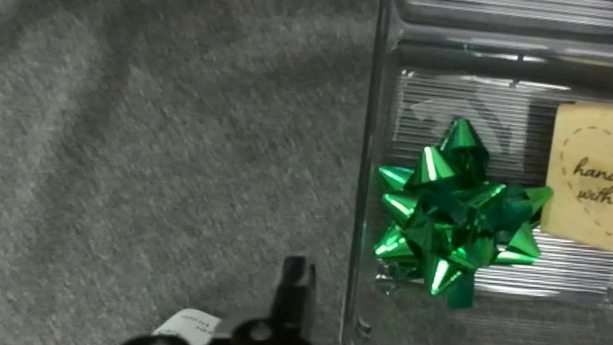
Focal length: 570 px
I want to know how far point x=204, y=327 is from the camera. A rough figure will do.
around 23 centimetres
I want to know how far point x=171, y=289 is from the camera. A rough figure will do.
around 25 centimetres
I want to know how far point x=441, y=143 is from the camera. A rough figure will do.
around 23 centimetres
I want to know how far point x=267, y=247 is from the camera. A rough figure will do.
around 25 centimetres
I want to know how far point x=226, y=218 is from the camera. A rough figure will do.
around 25 centimetres
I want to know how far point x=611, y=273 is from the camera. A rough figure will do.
around 23 centimetres
